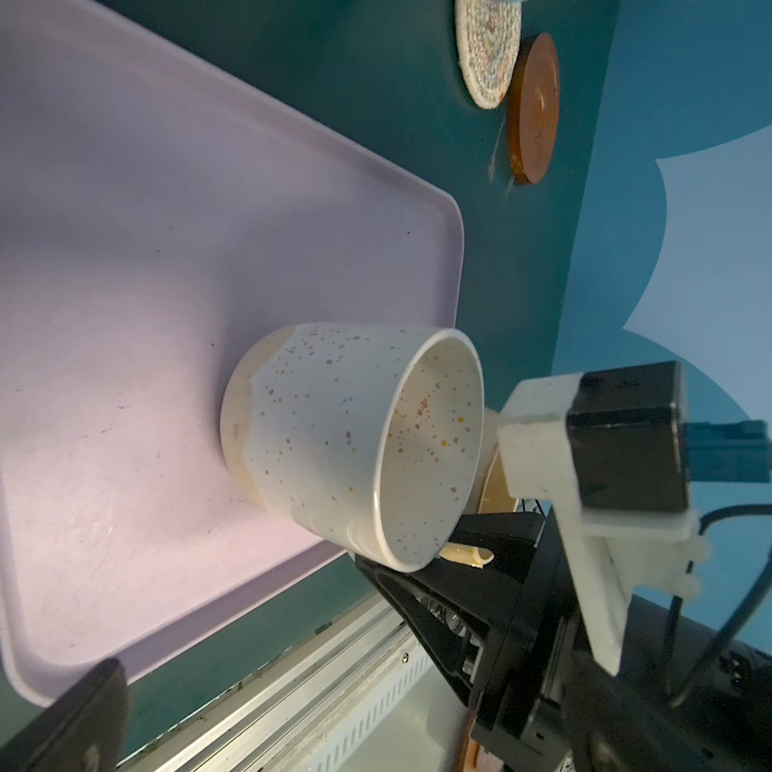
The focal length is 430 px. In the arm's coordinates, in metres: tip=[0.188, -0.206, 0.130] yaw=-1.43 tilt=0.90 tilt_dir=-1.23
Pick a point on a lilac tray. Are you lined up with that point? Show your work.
Lilac tray: at (135, 267)
Going straight down, the gripper lands at: (98, 508)
Gap right in the picture ~ 0.025 m
Gap up in the picture ~ 0.081 m
Picture right, in the arm's axes = (cos(yaw), sin(yaw)) = (cos(-1.43), sin(-1.43)) = (0.140, -0.990)
Picture up, in the arm's axes = (-sin(yaw), cos(yaw)) = (0.990, 0.140)
Move = gap right * picture right + gap up * picture up = 0.025 * (0.140, -0.990) + 0.081 * (0.990, 0.140) = (0.084, -0.013) m
New position = tip + move = (0.188, -0.206) + (0.084, -0.013) = (0.272, -0.219) m
Length of the move = sqrt(0.084**2 + (-0.013)**2) = 0.085 m
Lined up (within 0.02 m)? 0.085 >= 0.02, so no
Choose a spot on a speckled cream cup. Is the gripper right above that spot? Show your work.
Speckled cream cup: at (336, 435)
Going straight down, the gripper lands at: (98, 508)
Gap right in the picture ~ 0.055 m
Gap up in the picture ~ 0.027 m
Picture right, in the arm's axes = (cos(yaw), sin(yaw)) = (cos(-1.43), sin(-1.43)) = (0.140, -0.990)
Picture up, in the arm's axes = (-sin(yaw), cos(yaw)) = (0.990, 0.140)
Move = gap right * picture right + gap up * picture up = 0.055 * (0.140, -0.990) + 0.027 * (0.990, 0.140) = (0.034, -0.051) m
New position = tip + move = (0.188, -0.206) + (0.034, -0.051) = (0.222, -0.257) m
Length of the move = sqrt(0.034**2 + (-0.051)**2) = 0.061 m
Lined up (within 0.02 m)? 0.061 >= 0.02, so no
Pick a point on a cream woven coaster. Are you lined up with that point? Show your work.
Cream woven coaster: at (487, 53)
Going straight down, the gripper lands at: (98, 508)
Gap right in the picture ~ 0.299 m
Gap up in the picture ~ 0.223 m
Picture right, in the arm's axes = (cos(yaw), sin(yaw)) = (cos(-1.43), sin(-1.43)) = (0.140, -0.990)
Picture up, in the arm's axes = (-sin(yaw), cos(yaw)) = (0.990, 0.140)
Move = gap right * picture right + gap up * picture up = 0.299 * (0.140, -0.990) + 0.223 * (0.990, 0.140) = (0.263, -0.265) m
New position = tip + move = (0.188, -0.206) + (0.263, -0.265) = (0.451, -0.471) m
Length of the move = sqrt(0.263**2 + (-0.265)**2) = 0.373 m
Lined up (within 0.02 m)? 0.373 >= 0.02, so no
